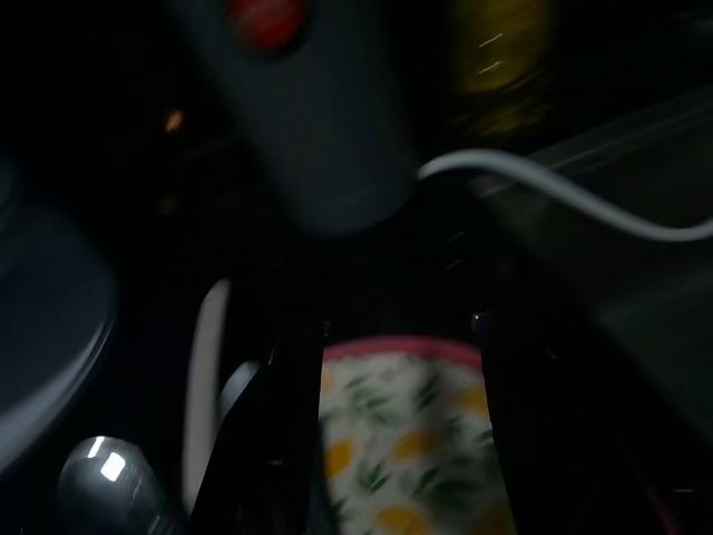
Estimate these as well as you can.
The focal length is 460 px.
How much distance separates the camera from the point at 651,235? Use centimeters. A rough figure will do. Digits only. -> 34
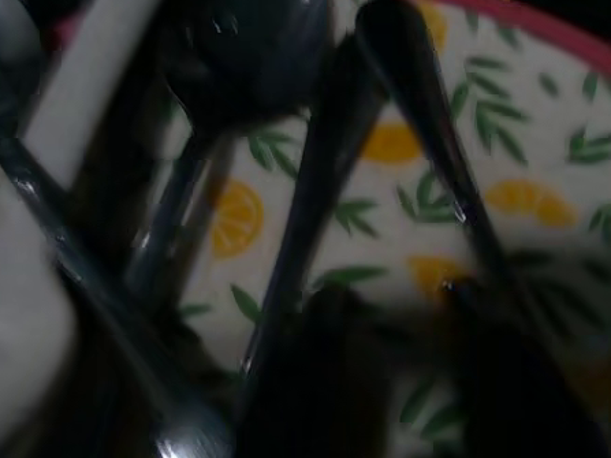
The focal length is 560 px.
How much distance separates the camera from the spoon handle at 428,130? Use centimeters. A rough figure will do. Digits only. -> 13
